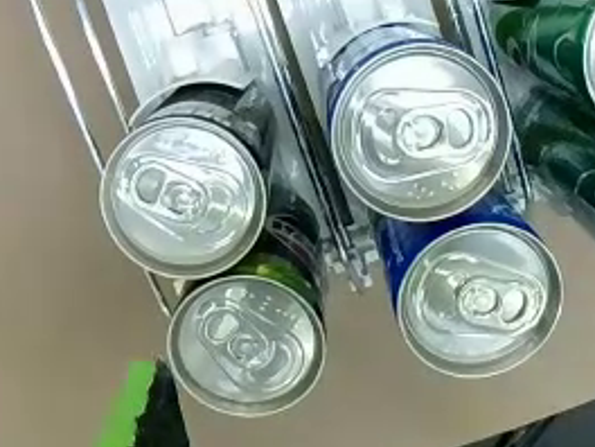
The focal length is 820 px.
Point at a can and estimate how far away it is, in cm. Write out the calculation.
Location: (472, 276)
Endpoints: (395, 307), (555, 265)
Apparent span = √((555 − 395)² + (307 − 265)²) = 165 px
Actual span ≈ 5.0 cm
Distance from the camera = focal length × actual span ÷ apparent span = 820 × 5.0 ÷ 165 = 24.8 cm
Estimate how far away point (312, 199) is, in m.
0.37
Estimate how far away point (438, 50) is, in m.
0.23
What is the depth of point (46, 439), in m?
0.40
